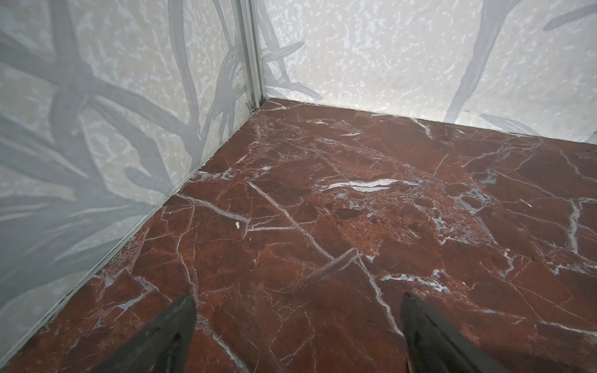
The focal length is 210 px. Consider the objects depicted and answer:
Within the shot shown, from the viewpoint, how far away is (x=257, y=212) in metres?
0.237

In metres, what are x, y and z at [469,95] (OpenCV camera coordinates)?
(0.294, -0.145, 0.359)

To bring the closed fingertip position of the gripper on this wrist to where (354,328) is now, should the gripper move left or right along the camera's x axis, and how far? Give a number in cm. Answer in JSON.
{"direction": "right", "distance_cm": 4.4}

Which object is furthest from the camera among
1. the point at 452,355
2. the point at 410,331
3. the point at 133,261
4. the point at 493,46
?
the point at 493,46

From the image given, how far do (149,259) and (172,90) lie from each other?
220 millimetres

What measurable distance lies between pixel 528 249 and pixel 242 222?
0.931 ft

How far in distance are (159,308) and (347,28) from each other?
442mm

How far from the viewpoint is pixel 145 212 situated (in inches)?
11.67

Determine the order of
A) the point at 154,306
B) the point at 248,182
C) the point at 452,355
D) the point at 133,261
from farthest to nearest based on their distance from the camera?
the point at 248,182
the point at 133,261
the point at 154,306
the point at 452,355

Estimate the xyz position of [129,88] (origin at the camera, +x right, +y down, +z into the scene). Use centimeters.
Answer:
(-19.9, -10.8, 24.8)

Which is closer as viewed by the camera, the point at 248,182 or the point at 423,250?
the point at 423,250

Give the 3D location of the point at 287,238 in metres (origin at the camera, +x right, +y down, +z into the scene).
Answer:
(-0.010, 0.050, 0.214)

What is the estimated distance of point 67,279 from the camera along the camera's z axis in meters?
0.226

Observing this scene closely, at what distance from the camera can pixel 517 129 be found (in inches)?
14.29

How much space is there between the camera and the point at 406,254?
0.199m

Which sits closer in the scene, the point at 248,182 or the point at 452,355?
the point at 452,355

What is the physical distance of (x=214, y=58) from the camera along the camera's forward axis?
1.175ft

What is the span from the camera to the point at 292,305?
0.564ft

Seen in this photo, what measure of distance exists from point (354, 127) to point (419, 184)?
5.54 inches

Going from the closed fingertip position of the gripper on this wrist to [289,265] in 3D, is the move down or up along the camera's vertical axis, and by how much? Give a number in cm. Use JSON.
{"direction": "down", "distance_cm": 1.9}

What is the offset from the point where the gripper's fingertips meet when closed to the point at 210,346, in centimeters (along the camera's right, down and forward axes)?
(-6.3, 6.0, 6.0)

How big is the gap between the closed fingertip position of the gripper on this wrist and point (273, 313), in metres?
0.089

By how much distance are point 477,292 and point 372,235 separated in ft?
0.299

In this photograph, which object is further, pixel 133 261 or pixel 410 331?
pixel 133 261

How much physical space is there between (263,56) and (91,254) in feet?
1.352

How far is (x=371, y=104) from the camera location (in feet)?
1.389

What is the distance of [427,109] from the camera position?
392 mm
